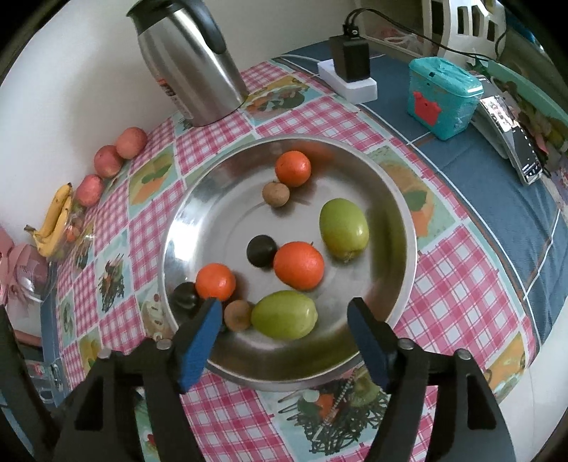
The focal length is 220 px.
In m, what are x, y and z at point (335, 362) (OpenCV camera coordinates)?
(0.036, 0.082, 0.132)

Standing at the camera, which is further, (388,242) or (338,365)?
(388,242)

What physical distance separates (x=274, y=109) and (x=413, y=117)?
199 mm

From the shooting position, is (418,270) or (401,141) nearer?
(418,270)

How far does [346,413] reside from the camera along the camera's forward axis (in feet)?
0.44

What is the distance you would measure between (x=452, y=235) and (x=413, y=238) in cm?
6.5

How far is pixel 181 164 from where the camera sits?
11.52 inches

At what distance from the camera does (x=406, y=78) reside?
0.812 ft

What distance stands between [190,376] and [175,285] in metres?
0.15

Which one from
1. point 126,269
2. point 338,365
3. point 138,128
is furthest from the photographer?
point 138,128

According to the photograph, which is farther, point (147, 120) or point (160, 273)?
point (147, 120)

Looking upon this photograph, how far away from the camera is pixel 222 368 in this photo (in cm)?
14.7

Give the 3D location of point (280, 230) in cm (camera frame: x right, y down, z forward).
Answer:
(-0.3, -1.3, 21.1)

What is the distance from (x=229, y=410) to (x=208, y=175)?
0.802 feet

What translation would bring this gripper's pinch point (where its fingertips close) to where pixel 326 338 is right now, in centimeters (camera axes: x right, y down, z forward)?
(3.4, 3.9, 3.2)

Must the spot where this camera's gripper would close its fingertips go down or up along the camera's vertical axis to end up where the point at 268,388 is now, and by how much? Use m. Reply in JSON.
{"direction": "down", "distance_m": 0.067}

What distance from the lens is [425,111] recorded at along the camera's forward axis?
185mm

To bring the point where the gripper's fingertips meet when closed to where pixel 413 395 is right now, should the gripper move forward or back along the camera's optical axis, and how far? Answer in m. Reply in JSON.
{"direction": "back", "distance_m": 0.085}

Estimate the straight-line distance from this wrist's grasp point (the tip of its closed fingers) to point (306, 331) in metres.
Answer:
0.04

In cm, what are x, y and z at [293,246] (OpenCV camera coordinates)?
(0.7, 0.1, 16.3)

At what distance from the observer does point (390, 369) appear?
0.198 feet

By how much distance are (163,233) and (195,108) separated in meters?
0.21

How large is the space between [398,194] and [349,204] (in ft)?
0.14

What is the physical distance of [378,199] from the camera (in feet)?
0.57

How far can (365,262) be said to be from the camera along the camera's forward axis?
17.5 centimetres

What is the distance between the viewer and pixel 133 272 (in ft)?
0.83

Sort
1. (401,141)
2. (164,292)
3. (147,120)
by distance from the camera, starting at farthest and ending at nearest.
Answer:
(147,120) > (401,141) > (164,292)
